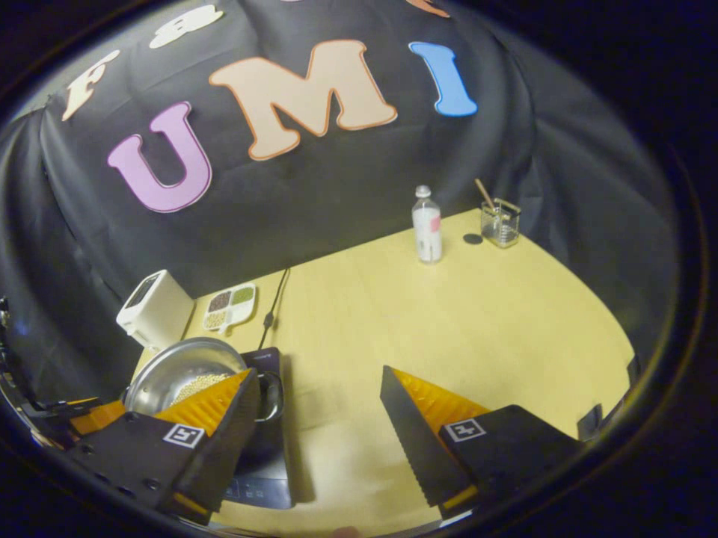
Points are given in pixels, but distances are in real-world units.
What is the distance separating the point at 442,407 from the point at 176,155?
0.65m

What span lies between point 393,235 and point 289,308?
1.243ft

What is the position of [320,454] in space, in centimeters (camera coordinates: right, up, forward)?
(-4.0, -31.3, 24.9)

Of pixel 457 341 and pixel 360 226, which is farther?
pixel 360 226

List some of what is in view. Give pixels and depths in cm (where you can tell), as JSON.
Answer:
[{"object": "clear glass jar", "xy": [500, 223]}, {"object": "small bottle", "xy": [426, 224], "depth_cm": 48.3}, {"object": "black cable", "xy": [274, 300]}]

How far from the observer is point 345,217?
618 mm

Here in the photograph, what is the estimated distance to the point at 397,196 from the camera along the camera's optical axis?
24.14 inches

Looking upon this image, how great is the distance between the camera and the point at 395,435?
0.852 ft

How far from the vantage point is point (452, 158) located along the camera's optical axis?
0.57 metres

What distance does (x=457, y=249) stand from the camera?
57.3 centimetres

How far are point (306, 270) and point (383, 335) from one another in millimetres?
327

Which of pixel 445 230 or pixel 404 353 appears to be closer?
pixel 404 353

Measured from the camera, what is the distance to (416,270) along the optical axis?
0.55m

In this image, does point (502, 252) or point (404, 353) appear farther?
point (502, 252)

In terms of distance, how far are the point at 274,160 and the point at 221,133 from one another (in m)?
0.15

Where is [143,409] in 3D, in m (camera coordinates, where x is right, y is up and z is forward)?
(-0.351, -0.280, 0.208)

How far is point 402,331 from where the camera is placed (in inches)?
16.53

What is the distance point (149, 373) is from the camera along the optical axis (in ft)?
0.83
